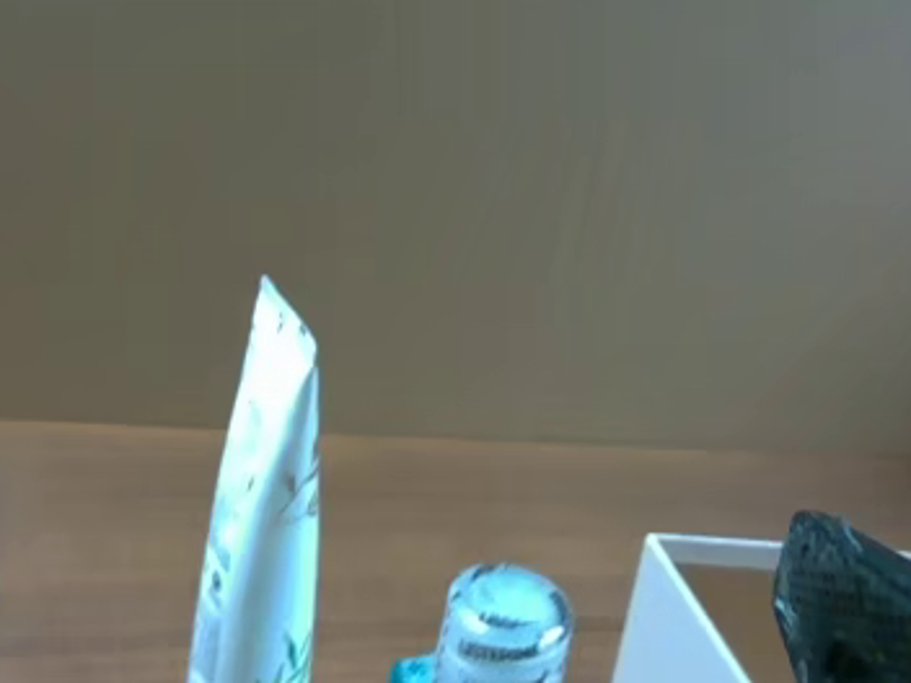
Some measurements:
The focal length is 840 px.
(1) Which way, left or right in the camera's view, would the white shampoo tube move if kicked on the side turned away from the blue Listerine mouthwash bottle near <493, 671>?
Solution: right
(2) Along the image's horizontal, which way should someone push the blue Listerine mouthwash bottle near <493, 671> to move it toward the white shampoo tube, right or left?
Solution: left
